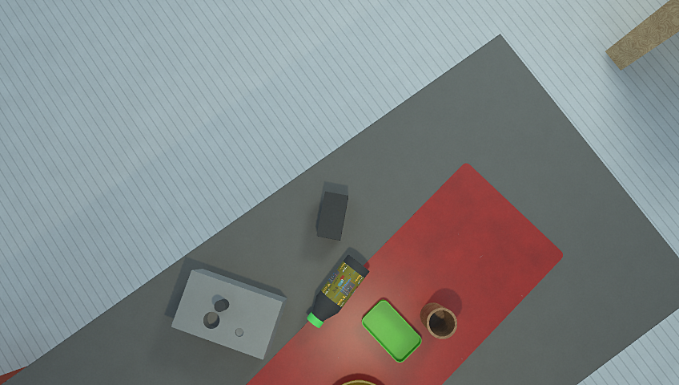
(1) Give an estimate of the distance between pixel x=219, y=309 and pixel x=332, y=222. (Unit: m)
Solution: 0.246 meters
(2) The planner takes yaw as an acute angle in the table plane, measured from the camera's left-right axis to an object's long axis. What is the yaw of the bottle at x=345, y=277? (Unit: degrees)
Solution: 52 degrees
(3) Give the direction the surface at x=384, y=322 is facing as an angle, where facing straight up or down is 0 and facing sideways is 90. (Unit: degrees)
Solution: 0 degrees
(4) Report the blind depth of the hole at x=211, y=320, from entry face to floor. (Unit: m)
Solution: 0.025 meters
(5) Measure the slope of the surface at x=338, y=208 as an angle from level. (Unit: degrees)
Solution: 0 degrees
